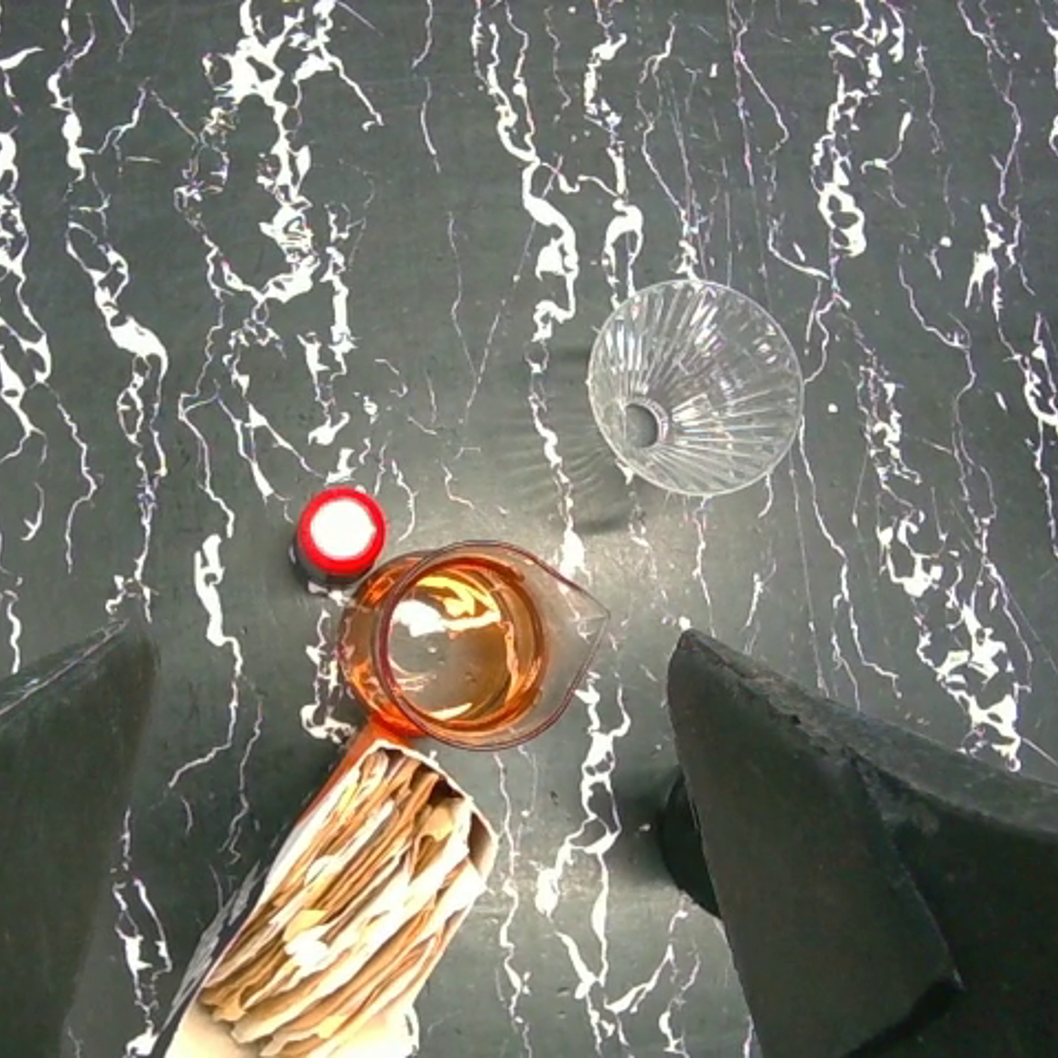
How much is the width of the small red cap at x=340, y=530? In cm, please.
About 3.7 cm.
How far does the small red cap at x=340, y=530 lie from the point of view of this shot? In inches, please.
About 13.7 in.
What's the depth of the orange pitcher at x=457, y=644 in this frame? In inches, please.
Somewhere near 16.7 in.
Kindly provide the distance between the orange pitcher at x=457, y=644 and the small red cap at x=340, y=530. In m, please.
Best guess: 0.106 m.
